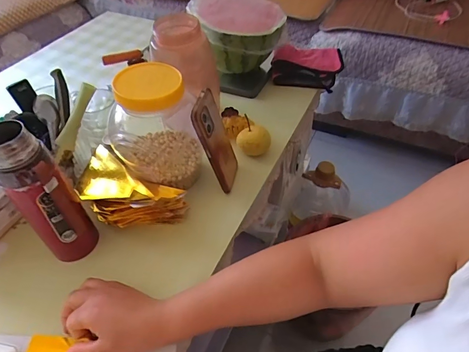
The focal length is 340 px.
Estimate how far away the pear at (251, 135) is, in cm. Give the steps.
Opposite edges: (244, 113), (264, 154)
True size ≈ 8.4 cm
Apparent size = √((264 - 244)² + (154 - 113)²) = 46 px
Depth = focal length × true size / apparent size = 340 × 8.4 / 46 = 62.1 cm
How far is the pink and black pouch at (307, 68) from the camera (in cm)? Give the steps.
Opposite edges: (271, 61), (341, 71)
True size ≈ 16.9 cm
Apparent size = √((341 - 271)² + (71 - 61)²) = 71 px
Depth = focal length × true size / apparent size = 340 × 16.9 / 71 = 80.9 cm
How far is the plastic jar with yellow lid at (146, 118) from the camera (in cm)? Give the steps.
Opposite edges: (154, 62), (154, 183)
True size ≈ 19.1 cm
Apparent size = 183 - 62 = 121 px
Depth = focal length × true size / apparent size = 340 × 19.1 / 121 = 53.7 cm
